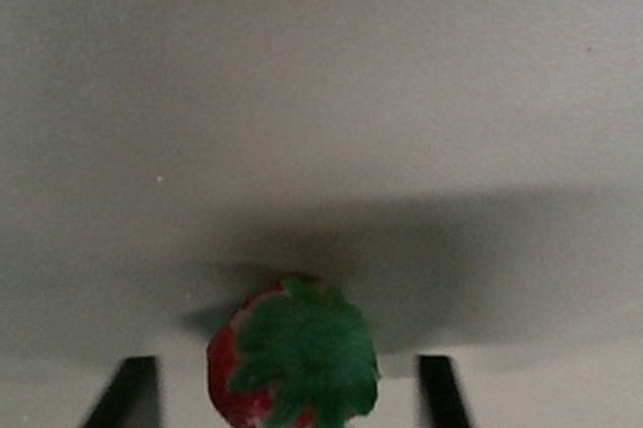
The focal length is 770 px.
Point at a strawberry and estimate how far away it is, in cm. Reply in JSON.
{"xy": [290, 365], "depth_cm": 13.8}
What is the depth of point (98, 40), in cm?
12.4
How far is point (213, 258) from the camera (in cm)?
15.3
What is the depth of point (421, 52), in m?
0.12
